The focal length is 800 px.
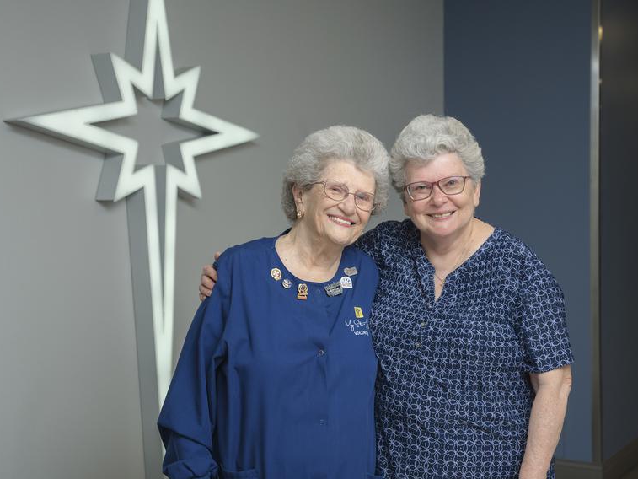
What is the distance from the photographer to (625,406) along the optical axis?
451 cm

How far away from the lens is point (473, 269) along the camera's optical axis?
2011 mm

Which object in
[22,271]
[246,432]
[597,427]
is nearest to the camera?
[246,432]

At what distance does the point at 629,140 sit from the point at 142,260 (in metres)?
2.99

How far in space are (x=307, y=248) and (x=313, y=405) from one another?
0.40m

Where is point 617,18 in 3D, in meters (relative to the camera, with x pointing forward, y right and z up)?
(4.29, 1.60, 1.19)

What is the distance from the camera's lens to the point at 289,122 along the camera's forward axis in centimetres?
348

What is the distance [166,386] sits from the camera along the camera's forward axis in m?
2.73

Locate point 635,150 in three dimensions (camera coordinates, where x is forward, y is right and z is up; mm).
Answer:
(4532, 1803, 506)

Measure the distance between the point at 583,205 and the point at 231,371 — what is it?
2871mm

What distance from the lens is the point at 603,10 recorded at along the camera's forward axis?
4.14 meters

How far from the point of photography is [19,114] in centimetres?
227

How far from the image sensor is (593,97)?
4132 millimetres

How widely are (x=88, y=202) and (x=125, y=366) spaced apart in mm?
562

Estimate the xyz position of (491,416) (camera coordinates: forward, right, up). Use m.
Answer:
(1.93, 0.42, -0.43)

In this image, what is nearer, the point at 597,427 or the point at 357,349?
the point at 357,349

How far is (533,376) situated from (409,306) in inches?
13.8

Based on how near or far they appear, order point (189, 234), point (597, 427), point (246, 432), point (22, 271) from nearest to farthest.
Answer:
point (246, 432) < point (22, 271) < point (189, 234) < point (597, 427)

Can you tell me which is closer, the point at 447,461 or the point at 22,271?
the point at 447,461

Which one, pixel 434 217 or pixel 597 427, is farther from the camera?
pixel 597 427

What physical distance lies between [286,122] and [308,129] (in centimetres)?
17

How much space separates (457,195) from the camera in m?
2.00

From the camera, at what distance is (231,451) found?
1893 mm
